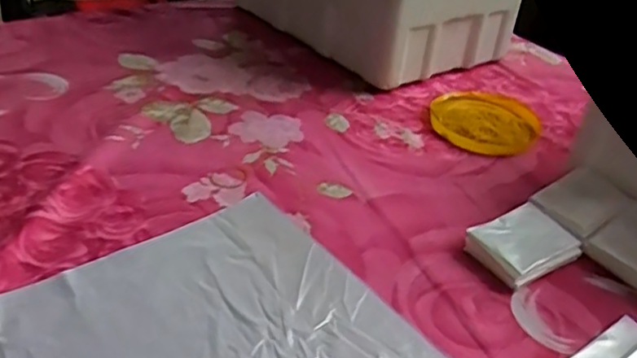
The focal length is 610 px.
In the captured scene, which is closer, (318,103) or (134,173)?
(134,173)

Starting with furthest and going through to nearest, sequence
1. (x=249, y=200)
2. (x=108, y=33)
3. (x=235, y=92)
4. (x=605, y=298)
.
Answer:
(x=108, y=33) > (x=235, y=92) > (x=249, y=200) > (x=605, y=298)

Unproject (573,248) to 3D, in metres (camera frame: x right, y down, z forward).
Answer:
(0.228, 0.062, 0.541)

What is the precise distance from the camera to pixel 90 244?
21.14 inches

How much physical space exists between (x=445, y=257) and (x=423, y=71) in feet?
1.104

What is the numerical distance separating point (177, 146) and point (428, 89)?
33.9 cm

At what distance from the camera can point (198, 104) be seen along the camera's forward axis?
2.404ft

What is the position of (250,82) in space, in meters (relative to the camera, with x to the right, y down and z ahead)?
(-0.089, -0.127, 0.796)

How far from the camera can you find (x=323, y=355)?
450 mm

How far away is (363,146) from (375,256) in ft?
0.580

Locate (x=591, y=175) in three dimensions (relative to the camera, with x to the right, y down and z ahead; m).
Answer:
(0.266, -0.004, 0.590)

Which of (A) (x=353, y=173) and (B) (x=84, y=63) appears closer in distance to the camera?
(A) (x=353, y=173)

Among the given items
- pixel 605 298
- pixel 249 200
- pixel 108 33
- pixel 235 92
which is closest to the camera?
pixel 605 298

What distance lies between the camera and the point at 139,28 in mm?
872

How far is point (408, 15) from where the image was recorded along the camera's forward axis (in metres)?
0.727

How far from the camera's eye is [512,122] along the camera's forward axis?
29.40 inches

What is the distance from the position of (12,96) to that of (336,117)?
395 mm

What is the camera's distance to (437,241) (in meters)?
0.571

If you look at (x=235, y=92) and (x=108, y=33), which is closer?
(x=235, y=92)

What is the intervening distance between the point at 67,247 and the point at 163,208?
0.092 m

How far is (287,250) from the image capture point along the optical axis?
0.538 meters

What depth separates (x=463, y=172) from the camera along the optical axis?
2.195 ft

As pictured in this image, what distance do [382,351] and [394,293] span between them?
64 mm
